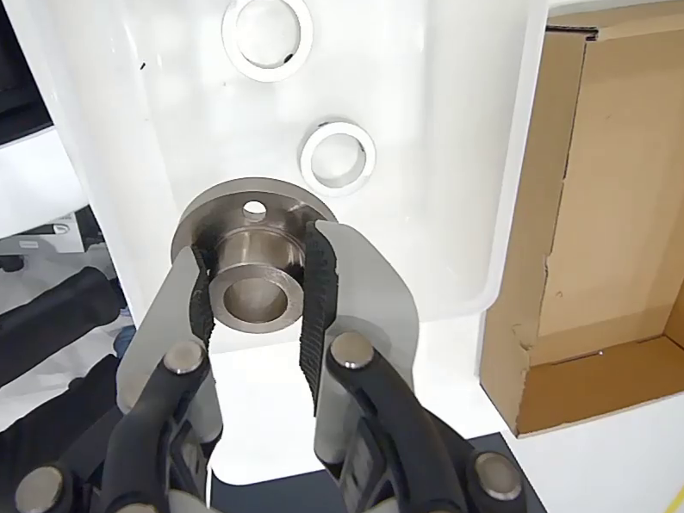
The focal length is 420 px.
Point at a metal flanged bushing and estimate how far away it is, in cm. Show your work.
Location: (248, 226)
Endpoints: (222, 322), (270, 179)
Span in pixels = √((270 - 222)² + (322 - 179)²) = 151 px
Real span ≈ 4.8 cm
Depth = focal length · real span / span in pixels = 420 · 4.8 / 151 = 13.4 cm
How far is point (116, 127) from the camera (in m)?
0.253
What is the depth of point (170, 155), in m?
0.265
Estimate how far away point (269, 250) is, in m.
0.129
